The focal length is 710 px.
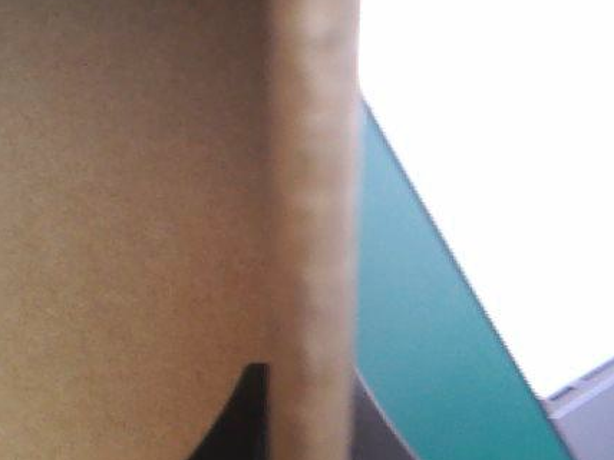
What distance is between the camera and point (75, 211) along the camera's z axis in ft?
0.48

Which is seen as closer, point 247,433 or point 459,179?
point 247,433

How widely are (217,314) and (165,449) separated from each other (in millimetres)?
35

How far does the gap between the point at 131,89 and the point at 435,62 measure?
210 millimetres

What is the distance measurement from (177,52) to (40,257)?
0.169ft

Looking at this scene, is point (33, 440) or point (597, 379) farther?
point (597, 379)

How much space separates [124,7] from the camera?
138 millimetres

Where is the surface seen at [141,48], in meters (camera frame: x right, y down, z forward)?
(-0.033, -0.036, 0.139)

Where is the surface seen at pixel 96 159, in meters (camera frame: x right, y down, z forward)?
(-0.043, -0.014, 0.144)

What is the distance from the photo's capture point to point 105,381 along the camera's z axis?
156 millimetres

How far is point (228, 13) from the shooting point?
0.14 metres

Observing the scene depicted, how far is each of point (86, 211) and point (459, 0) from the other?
0.762 feet

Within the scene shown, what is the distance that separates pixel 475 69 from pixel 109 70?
224 millimetres

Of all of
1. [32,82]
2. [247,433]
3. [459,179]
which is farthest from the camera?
[459,179]

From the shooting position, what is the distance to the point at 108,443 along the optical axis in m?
0.16

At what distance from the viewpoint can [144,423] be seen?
158 mm

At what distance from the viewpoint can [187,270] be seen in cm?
15.0

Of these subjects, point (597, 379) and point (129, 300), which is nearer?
point (129, 300)

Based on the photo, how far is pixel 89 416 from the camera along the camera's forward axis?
0.518 ft

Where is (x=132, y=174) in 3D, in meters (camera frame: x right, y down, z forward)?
(-0.036, -0.012, 0.145)

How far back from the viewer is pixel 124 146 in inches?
5.66

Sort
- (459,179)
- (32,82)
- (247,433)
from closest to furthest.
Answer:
(247,433) < (32,82) < (459,179)

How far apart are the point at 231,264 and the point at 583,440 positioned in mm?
290
